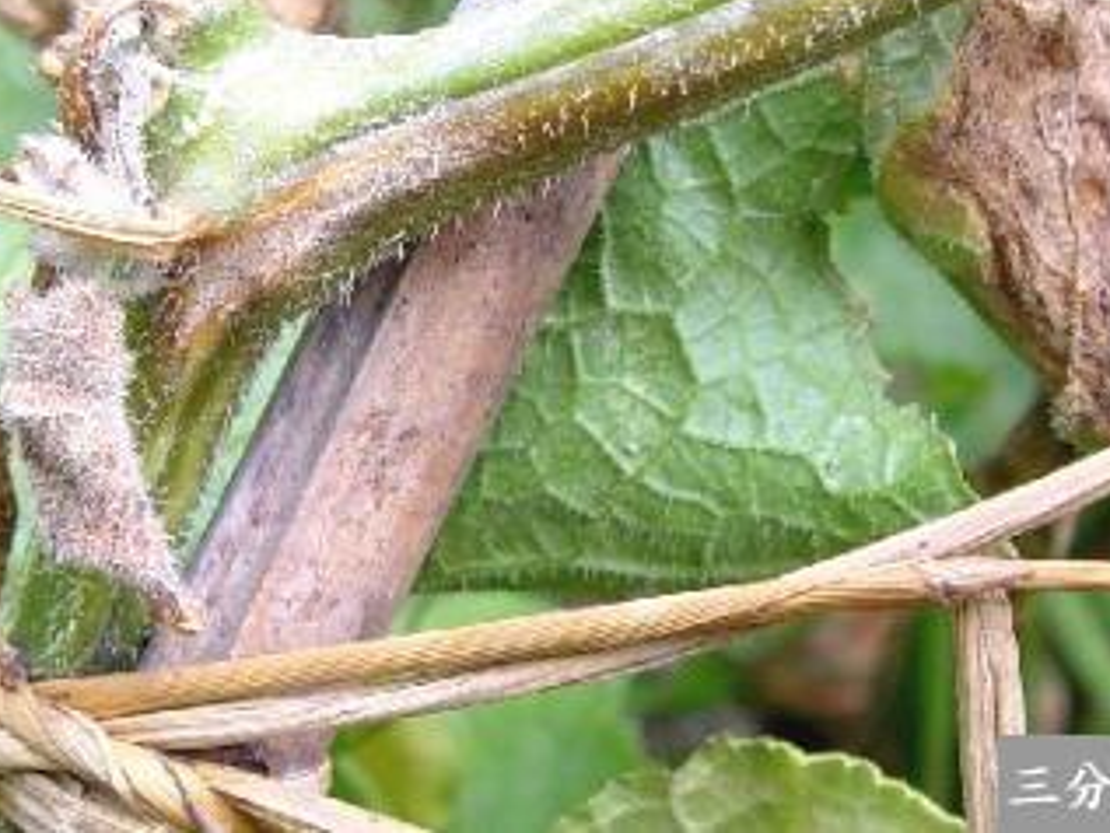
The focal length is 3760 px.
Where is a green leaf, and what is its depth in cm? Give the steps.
Pixel: (705, 379)
Edges: (579, 589), (852, 113)
Apparent size = √((852 − 579)² + (589 − 113)²) = 549 px
Real size ≈ 4.7 cm
Depth = focal length × real size / apparent size = 3760 × 4.7 / 549 = 32.2 cm
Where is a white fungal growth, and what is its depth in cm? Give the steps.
Pixel: (85, 439)
Edges: (36, 288), (155, 617)
Apparent size = √((155 − 36)² + (617 − 288)²) = 350 px
Real size ≈ 2.6 cm
Depth = focal length × real size / apparent size = 3760 × 2.6 / 350 = 27.9 cm
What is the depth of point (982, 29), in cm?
30.9
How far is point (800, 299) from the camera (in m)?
0.328
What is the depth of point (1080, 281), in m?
0.310
